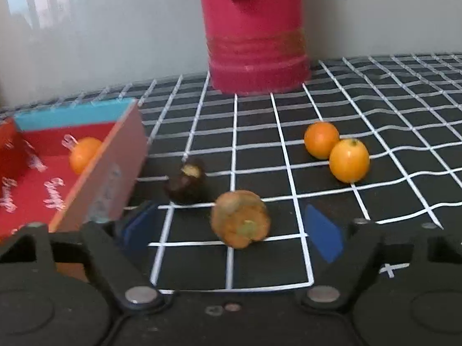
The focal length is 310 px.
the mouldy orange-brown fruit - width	3.5 centimeters
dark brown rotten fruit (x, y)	(187,185)
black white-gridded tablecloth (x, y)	(428,142)
